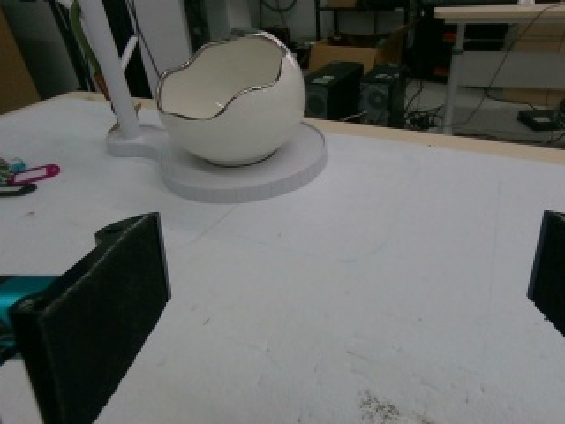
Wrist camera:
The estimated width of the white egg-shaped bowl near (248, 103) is 0.121 m.
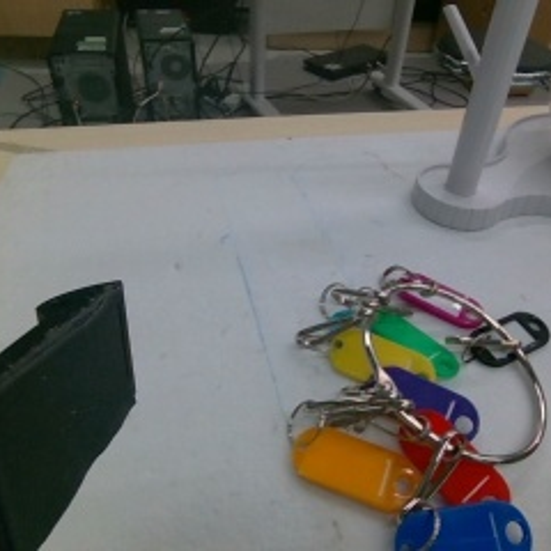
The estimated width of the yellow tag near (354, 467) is 0.021 m.
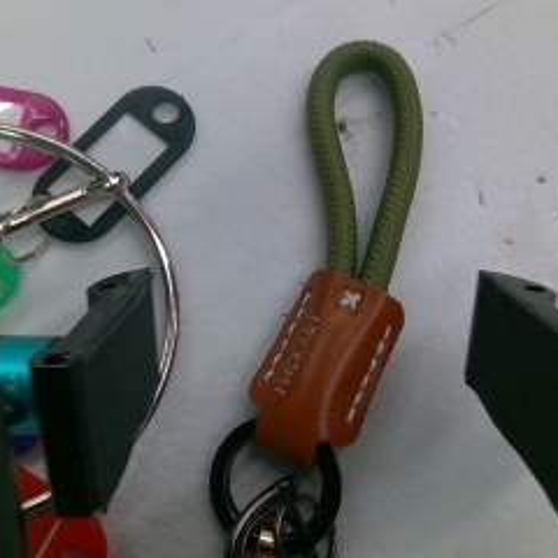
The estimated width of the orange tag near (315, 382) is 0.023 m.
